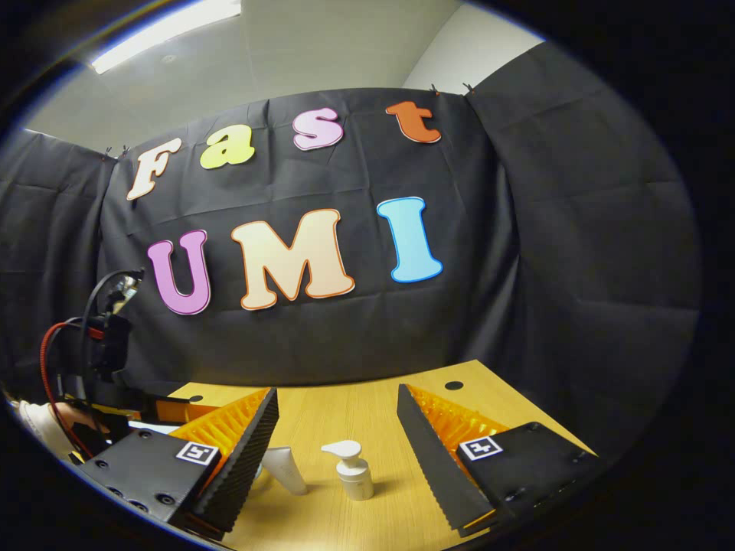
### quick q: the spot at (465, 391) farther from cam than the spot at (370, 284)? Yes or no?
No.

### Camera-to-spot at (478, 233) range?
84.0 centimetres.

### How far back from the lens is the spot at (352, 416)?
58.2 centimetres.

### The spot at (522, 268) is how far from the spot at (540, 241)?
15.3 centimetres.

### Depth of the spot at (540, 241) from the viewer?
75.3 centimetres.

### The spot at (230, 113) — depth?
80.0 centimetres.

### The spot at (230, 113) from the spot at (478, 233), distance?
127.8 centimetres.

